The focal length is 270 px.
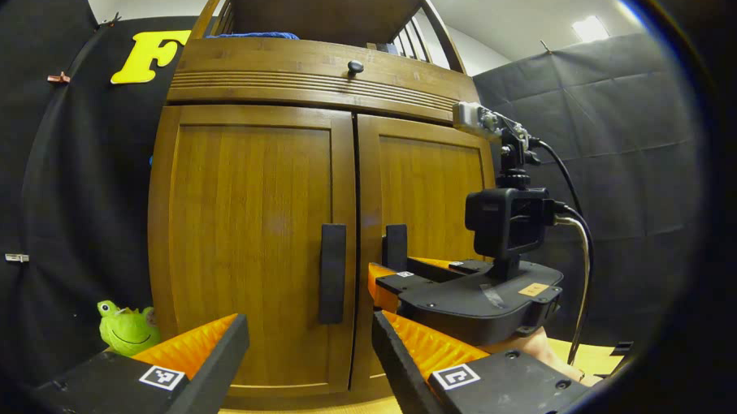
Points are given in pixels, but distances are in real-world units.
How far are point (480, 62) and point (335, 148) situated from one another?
2.233m

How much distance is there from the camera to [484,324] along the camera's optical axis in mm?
126

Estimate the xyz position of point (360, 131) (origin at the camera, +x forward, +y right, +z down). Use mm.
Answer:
(369, -9, -126)

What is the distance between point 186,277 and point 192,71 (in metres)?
0.348

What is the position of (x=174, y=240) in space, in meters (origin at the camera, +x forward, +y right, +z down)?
(0.258, -0.240, 0.053)

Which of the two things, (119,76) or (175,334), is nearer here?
(175,334)

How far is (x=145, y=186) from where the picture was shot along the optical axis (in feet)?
1.820

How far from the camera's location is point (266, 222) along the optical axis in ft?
1.026

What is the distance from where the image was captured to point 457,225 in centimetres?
43.0

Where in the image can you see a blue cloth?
[253, 35]

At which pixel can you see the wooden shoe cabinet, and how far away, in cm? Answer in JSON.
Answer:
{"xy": [253, 223], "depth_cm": 30.6}

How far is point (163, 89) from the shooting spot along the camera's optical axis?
1.875 feet

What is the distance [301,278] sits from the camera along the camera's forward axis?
327 millimetres

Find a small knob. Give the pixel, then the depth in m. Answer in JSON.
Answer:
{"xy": [355, 68], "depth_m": 0.356}

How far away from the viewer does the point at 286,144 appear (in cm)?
32.8

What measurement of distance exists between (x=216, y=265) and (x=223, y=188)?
114mm

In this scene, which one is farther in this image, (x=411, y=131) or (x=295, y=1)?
(x=295, y=1)

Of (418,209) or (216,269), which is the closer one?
(216,269)

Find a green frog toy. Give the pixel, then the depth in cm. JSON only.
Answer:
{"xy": [126, 329], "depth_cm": 25.9}

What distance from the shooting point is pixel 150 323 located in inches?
12.27

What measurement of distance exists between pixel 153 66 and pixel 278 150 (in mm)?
794
